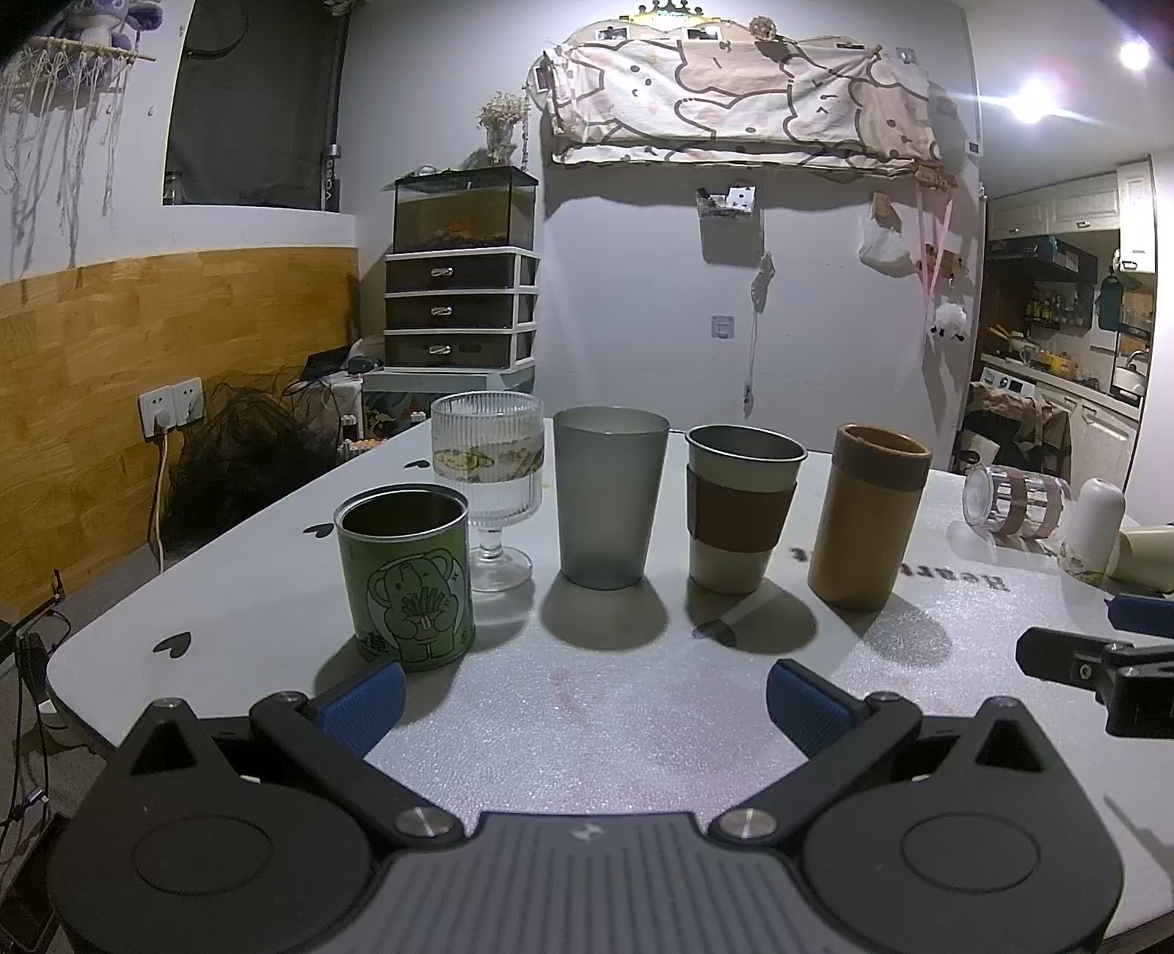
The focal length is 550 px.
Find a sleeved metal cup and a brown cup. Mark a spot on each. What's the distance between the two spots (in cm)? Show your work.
Sleeved metal cup: at (742, 507), depth ≈ 33.8 cm
Brown cup: at (870, 514), depth ≈ 32.7 cm
Gap across the image ≈ 8.9 cm
Depth gap = 33.8 − 32.7 = 1.1 cm
Total distance = √(gap across the image² + depth gap²) = √(8.9² + 1.1²) = 9.0 cm
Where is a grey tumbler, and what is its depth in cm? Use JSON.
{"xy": [607, 496], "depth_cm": 34.5}
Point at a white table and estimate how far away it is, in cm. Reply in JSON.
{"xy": [602, 705], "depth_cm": 27.1}
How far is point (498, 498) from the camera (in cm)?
33.7
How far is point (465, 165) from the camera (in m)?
1.16
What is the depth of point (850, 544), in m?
0.34
